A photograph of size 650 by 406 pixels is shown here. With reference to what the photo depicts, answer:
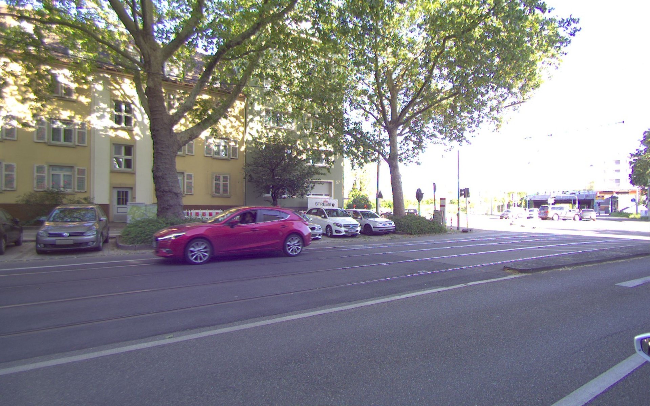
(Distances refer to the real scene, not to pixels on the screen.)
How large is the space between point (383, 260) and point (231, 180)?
2112 centimetres

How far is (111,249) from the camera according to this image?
37.9 feet

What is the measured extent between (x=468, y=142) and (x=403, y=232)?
8.79 metres

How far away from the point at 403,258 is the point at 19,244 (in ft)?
45.4

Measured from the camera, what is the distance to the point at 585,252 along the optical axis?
31.6 feet

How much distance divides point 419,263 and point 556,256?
12.7 feet

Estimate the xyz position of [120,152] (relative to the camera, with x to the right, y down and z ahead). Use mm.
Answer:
(-14434, -3577, 23226)

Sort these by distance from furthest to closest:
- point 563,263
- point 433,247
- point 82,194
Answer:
point 82,194 > point 433,247 > point 563,263

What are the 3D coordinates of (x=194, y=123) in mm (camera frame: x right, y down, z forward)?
(-6245, -3719, 15691)

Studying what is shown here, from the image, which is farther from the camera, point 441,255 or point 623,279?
point 441,255

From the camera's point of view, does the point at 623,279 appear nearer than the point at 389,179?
Yes

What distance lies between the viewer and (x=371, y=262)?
849cm

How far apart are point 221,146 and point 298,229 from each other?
19947 millimetres

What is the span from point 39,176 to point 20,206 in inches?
126

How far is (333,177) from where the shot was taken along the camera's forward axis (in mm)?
32425

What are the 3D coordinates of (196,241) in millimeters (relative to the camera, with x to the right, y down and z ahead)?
(-3320, 865, 8420)

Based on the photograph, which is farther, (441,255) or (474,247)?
(474,247)

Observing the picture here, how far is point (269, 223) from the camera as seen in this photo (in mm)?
9476

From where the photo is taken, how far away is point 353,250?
10.9 metres

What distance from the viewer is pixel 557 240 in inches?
560

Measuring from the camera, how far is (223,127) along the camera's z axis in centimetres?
2716

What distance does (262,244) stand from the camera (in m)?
9.38

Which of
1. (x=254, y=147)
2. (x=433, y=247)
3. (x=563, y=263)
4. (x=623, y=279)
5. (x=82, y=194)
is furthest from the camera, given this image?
(x=254, y=147)
